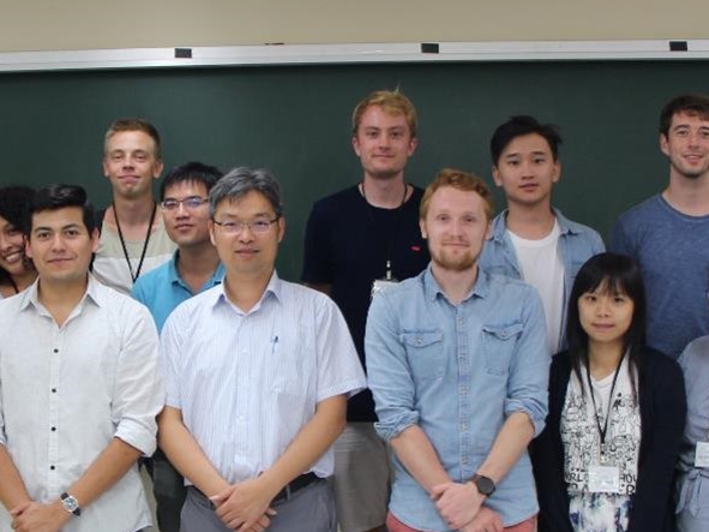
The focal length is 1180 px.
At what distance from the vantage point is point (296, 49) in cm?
434

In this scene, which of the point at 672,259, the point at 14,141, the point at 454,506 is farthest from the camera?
the point at 14,141

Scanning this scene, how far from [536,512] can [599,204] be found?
5.90ft

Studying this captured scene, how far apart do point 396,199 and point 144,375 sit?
38.1 inches

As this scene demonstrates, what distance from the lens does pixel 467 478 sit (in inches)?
115

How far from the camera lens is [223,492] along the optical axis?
2.81 metres

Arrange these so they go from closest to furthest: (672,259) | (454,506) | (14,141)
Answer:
(454,506), (672,259), (14,141)

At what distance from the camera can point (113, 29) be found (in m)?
4.37

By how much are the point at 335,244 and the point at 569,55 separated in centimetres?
148

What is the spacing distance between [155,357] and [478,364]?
0.80 metres

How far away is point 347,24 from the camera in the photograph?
4.43 metres

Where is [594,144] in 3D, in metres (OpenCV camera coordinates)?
(0.88, -0.44, 4.48)

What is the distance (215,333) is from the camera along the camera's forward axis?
291 centimetres

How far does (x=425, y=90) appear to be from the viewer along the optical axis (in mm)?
4427

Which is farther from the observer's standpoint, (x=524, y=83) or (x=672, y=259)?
(x=524, y=83)

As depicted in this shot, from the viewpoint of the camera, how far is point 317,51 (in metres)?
4.34

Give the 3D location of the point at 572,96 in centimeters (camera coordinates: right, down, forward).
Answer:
(80, -62, 448)

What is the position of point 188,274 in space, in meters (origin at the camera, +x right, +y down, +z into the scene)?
(-0.46, 0.02, 3.27)

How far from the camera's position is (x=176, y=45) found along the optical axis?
4.39 metres

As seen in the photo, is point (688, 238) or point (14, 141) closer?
point (688, 238)

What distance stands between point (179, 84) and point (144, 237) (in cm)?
103

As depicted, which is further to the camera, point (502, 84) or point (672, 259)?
point (502, 84)

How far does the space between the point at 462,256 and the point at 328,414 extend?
0.51 metres
